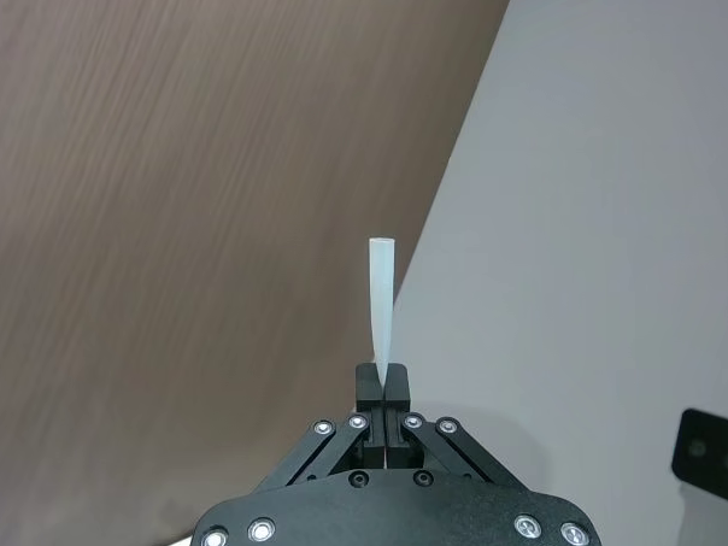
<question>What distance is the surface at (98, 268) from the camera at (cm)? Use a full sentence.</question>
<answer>The surface at (98, 268) sits 36.0 cm from the camera.</answer>
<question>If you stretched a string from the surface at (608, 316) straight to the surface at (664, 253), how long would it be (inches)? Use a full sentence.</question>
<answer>distance from the surface at (608, 316) to the surface at (664, 253) is roughly 4.6 in</answer>
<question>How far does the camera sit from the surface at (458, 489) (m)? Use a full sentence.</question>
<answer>Seen from the camera, the surface at (458, 489) lies at a depth of 0.131 m.</answer>
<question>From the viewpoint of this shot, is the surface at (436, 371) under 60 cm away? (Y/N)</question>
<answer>N.</answer>
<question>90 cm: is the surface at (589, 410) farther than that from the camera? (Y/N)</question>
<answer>N.</answer>
